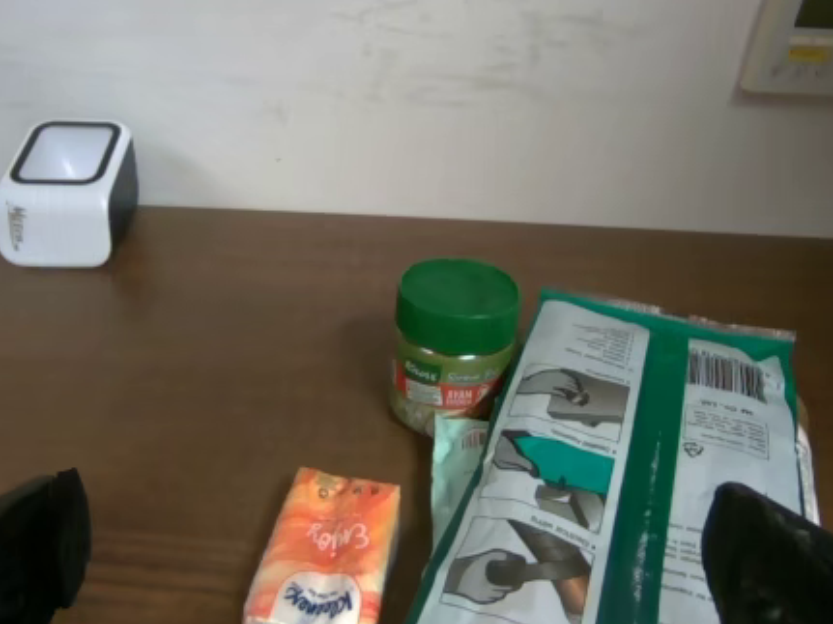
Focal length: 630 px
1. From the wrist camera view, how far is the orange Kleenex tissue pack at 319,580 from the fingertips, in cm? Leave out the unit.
16.9
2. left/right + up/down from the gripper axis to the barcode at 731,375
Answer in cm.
17.6 right and 10.0 down
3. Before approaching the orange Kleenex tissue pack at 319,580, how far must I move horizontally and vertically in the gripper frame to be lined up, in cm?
2.4 left and 13.3 down
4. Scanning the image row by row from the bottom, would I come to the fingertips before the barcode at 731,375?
yes
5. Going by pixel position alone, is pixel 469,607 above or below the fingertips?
below
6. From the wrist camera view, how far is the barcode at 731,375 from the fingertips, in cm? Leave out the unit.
28.2
